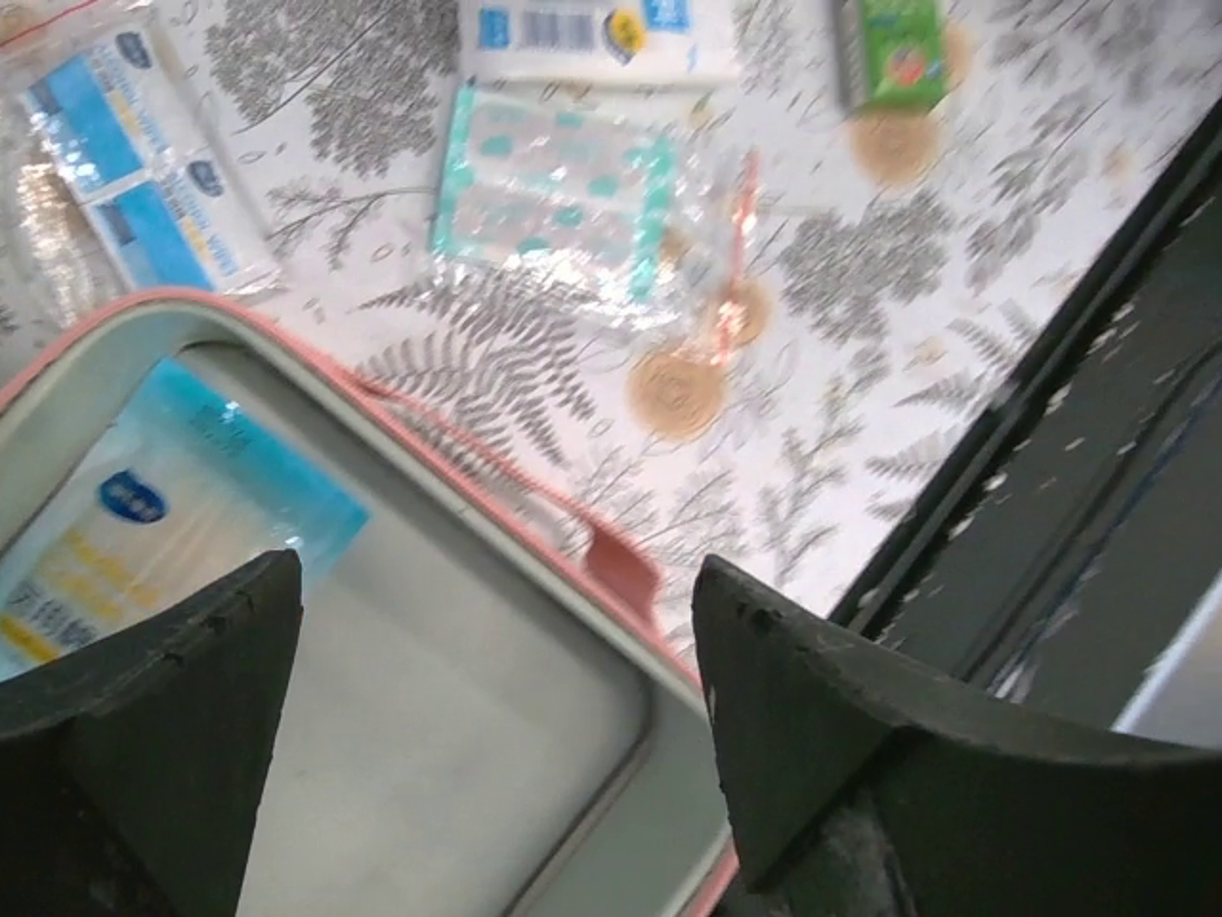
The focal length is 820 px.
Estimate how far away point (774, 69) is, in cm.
34.0
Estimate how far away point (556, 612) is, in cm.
31.9
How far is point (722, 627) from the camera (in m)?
0.127
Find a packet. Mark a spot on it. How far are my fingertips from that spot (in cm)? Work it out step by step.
Where the fingertips would meet: pixel (490, 571), depth ~ 14.9 cm
Packet: pixel (642, 42), depth ~ 31.3 cm
Ahead = object depth - fingertip depth = 31.3 - 14.9 = 16.4 cm
Right of the fingertips ~ 5.6 cm
Down from the fingertips ~ -18.1 cm
Total distance = sqrt(ahead**2 + right**2 + down**2) = sqrt(16.4**2 + 5.6**2 + (-18.1)**2) = 25.1 cm
